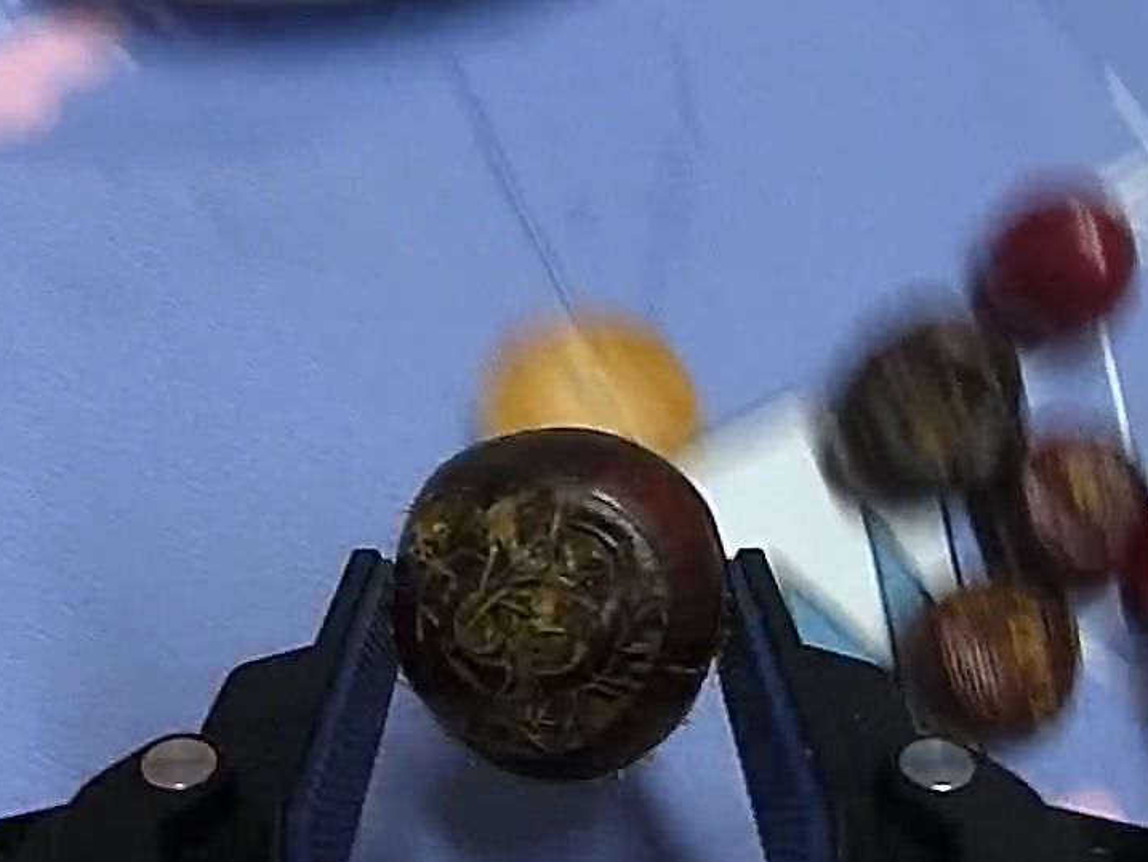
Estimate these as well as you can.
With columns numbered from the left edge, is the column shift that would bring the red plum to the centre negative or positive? negative
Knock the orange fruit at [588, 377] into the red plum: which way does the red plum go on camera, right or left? right
